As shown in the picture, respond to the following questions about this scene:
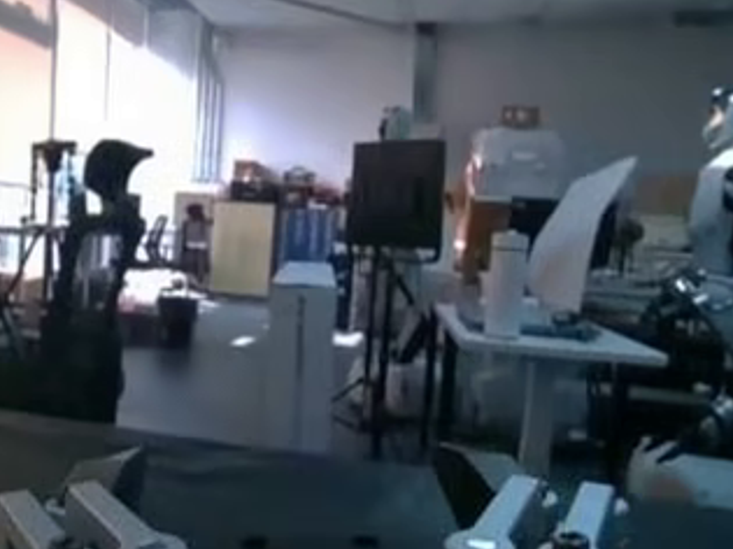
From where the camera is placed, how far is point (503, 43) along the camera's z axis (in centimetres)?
805.0

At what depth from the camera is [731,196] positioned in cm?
268.4

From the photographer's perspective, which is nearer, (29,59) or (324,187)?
(29,59)

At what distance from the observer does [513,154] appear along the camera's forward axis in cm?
711.5

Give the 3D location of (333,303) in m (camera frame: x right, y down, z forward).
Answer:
(-0.060, 0.050, 1.316)

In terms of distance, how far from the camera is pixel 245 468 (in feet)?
2.068

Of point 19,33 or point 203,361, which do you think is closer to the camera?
point 203,361

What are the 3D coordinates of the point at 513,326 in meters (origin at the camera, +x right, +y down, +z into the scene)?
(0.263, 0.097, 1.466)

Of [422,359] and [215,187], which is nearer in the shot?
[422,359]

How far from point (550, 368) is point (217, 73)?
7.267m

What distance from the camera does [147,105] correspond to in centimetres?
793.6

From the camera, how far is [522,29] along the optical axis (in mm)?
8030

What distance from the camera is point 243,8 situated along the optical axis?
26.366ft

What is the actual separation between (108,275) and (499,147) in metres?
5.449

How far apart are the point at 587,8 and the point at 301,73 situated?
284.9cm

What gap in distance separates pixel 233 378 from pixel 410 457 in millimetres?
1585

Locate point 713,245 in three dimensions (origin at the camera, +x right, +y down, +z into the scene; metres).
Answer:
(1.156, -0.097, 2.781)

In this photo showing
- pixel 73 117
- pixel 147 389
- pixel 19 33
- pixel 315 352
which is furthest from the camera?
pixel 73 117

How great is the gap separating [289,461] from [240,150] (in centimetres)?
776.7

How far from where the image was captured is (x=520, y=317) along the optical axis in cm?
148.2

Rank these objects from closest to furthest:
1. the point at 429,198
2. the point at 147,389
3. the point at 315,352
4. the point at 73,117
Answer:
the point at 315,352
the point at 429,198
the point at 147,389
the point at 73,117

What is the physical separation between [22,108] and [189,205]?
210.6 centimetres

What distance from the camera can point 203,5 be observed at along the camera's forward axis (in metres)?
7.985
